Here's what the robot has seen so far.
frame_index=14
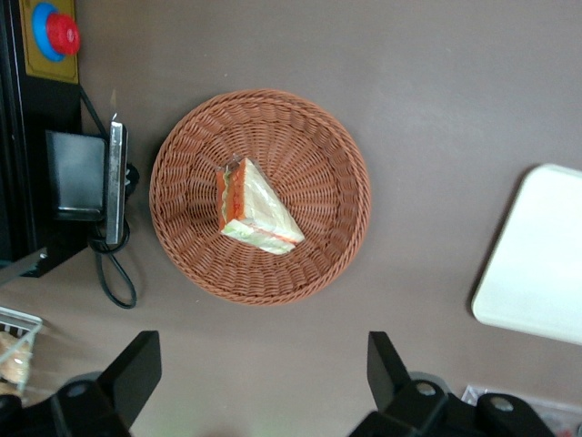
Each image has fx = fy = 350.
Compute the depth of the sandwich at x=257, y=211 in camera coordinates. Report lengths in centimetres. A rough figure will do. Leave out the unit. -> 41
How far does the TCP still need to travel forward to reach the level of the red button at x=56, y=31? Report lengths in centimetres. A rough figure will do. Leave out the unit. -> 26
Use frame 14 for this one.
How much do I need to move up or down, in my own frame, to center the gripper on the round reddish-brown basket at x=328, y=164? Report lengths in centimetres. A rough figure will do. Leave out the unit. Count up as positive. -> 8
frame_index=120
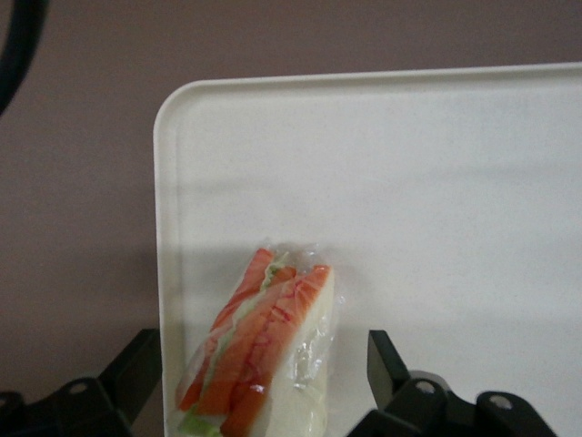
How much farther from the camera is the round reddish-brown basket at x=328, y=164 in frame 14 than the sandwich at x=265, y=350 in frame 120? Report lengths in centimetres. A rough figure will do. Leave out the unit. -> 34
